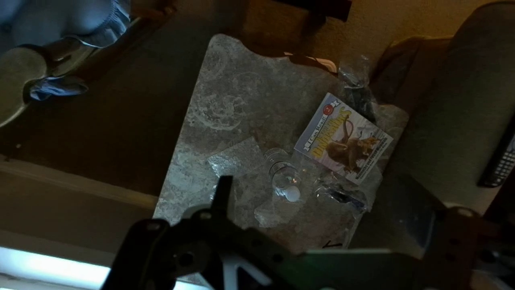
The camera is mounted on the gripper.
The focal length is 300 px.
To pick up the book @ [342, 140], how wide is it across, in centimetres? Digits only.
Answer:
15.1
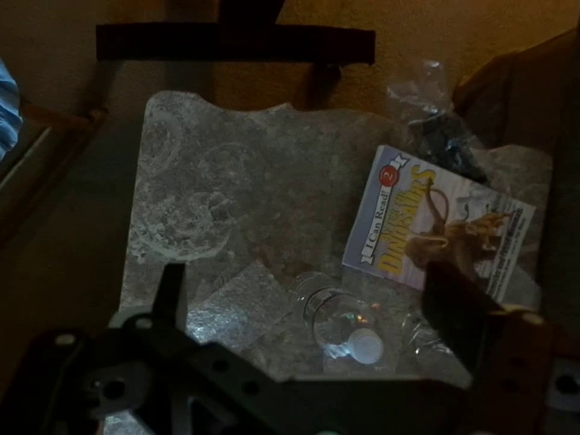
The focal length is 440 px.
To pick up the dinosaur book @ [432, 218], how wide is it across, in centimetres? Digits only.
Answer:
14.9
